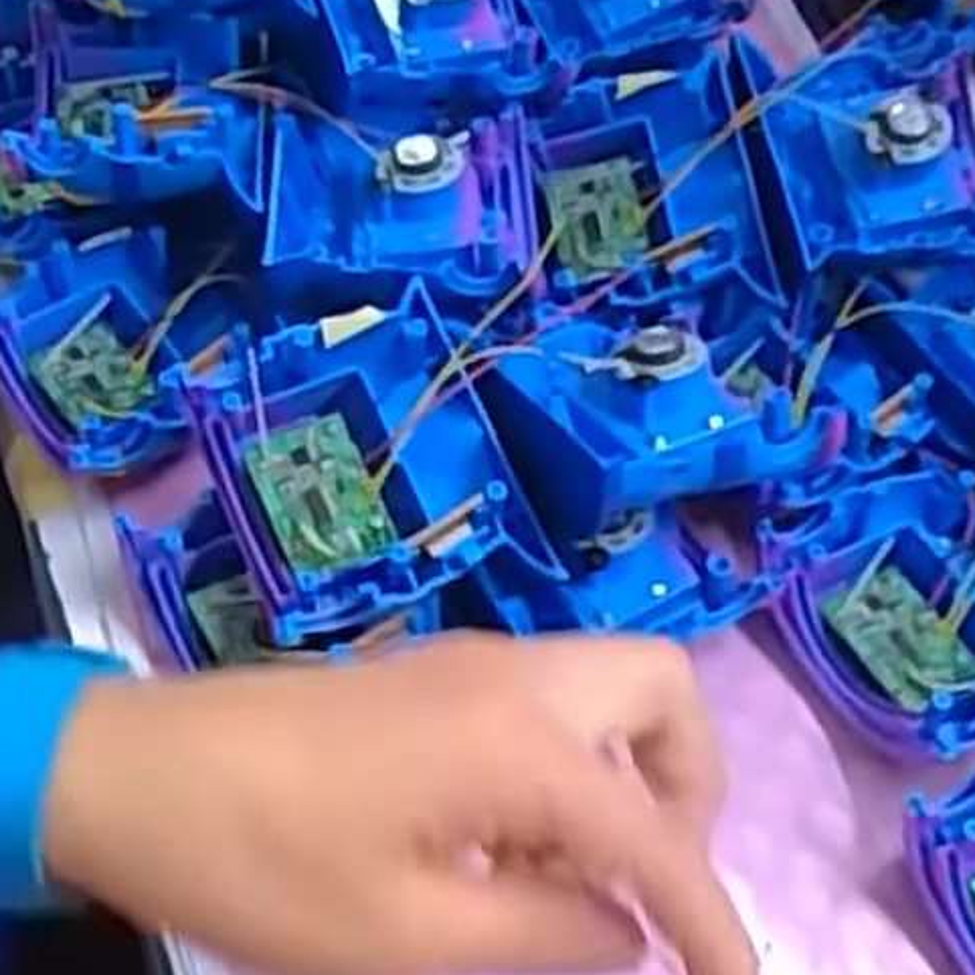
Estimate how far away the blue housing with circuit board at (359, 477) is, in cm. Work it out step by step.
Endpoints: (284, 331), (403, 625)
Physical size ≈ 8.7 cm
Size in pixels = √((403 − 284)² + (625 − 331)²) = 317 px
Focal length ≈ 1560 px
Depth = focal length × physical size / size in pixels = 1560 × 8.7 / 317 = 42.8 cm
